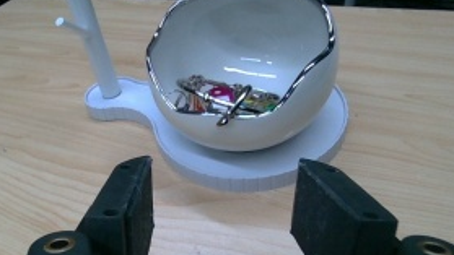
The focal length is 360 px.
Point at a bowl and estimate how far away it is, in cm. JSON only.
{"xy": [244, 54], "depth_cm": 30.0}
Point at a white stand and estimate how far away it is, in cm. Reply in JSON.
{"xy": [259, 169], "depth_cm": 26.3}
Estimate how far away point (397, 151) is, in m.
0.272
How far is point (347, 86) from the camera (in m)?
0.335
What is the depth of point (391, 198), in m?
0.245
